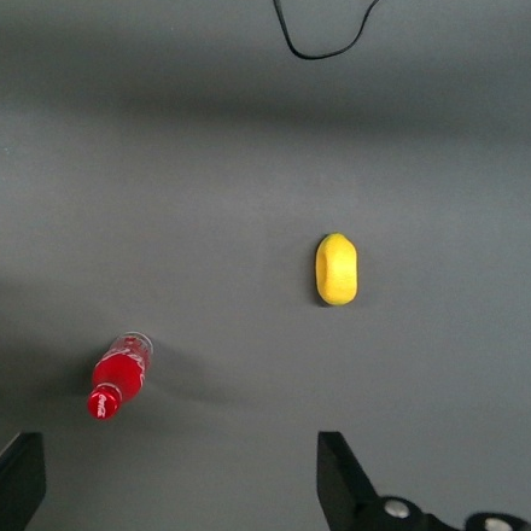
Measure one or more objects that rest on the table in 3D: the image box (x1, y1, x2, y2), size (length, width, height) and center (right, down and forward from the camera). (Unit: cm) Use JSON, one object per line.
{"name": "red bottle", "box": [87, 332, 153, 420], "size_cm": [4.6, 4.3, 19.0], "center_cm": [-15.0, 10.5, 48.6]}
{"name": "yellow oval object", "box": [315, 233, 357, 305], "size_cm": [8.3, 3.9, 5.2], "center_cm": [8.2, 0.4, 58.2]}

